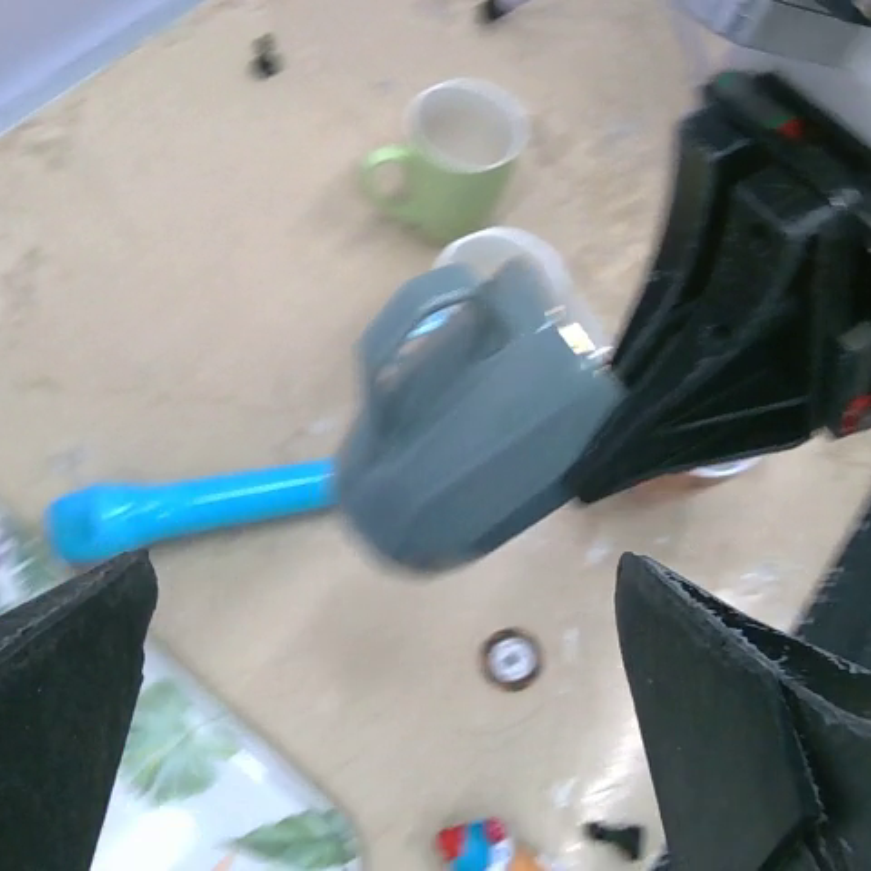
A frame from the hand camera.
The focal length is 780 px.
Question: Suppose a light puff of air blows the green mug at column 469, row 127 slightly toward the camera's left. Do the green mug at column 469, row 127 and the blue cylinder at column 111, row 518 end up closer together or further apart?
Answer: Closer together

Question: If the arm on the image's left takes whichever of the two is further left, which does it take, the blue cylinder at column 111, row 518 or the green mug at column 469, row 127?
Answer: The blue cylinder

